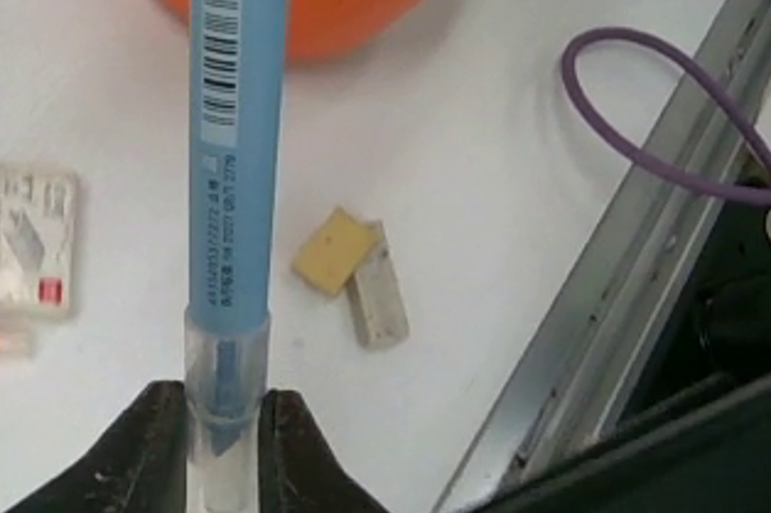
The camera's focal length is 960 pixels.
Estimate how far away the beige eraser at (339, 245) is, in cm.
40.1
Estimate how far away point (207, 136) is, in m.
0.108
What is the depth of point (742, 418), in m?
0.144
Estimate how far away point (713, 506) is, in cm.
14.6
